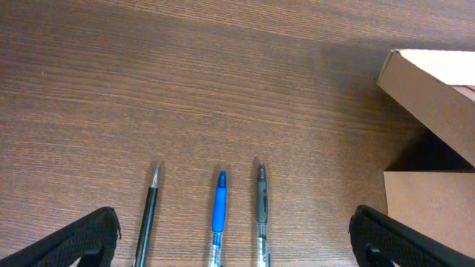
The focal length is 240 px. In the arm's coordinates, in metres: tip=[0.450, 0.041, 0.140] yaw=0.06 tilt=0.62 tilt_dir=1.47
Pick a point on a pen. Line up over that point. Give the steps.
Pen: at (221, 191)
Spot straight below the gripper: (220, 191)
Offset right in the picture ~ 0.001 m
Offset up in the picture ~ 0.000 m
Picture right, in the arm's axes = (cos(yaw), sin(yaw)) = (cos(0.06), sin(0.06)) = (0.998, 0.060)
Picture up, in the arm's axes = (-sin(yaw), cos(yaw)) = (-0.060, 0.998)
Move = offset right * picture right + offset up * picture up = 0.001 * (0.998, 0.060) + 0.000 * (-0.060, 0.998) = (0.001, 0.000) m
Goal = tip + move = (0.450, 0.041) + (0.001, 0.000) = (0.451, 0.041) m
Length of the move = sqrt(0.001**2 + 0.000**2) = 0.001 m
Lined up before the move (within 0.02 m)? 0.001 < 0.02, so yes
